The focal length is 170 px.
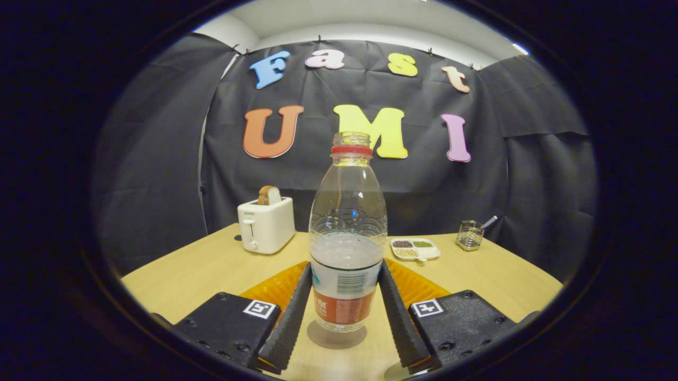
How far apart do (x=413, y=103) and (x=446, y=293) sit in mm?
957

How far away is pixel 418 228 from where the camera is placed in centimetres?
77.1

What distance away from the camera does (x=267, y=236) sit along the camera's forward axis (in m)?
0.453

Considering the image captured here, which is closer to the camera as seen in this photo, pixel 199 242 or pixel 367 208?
pixel 367 208

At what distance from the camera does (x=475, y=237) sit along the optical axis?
0.481m

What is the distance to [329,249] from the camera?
10.7cm

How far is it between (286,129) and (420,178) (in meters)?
0.668

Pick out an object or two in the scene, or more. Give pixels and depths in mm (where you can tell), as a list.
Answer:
- ribbed orange coaster (270, 290): 89 mm
- small white divided dish (416, 248): 506 mm
- wooden table (201, 270)
- white toaster (266, 226): 450 mm
- clear plastic bottle (347, 211)
- wire holder (470, 235)

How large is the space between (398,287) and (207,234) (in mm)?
1026

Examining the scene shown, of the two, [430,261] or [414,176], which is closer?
[430,261]

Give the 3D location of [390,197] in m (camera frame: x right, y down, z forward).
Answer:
(0.205, 0.000, 0.745)

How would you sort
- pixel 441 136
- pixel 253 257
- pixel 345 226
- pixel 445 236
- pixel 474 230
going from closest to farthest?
1. pixel 345 226
2. pixel 253 257
3. pixel 474 230
4. pixel 445 236
5. pixel 441 136

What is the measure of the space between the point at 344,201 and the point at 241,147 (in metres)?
0.826

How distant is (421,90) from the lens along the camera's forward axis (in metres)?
0.727

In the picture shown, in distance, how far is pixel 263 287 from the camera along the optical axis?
0.301 feet

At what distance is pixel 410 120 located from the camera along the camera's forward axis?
732 millimetres

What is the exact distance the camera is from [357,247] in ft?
0.348

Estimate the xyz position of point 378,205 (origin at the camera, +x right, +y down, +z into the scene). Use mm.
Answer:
(24, 7, 116)
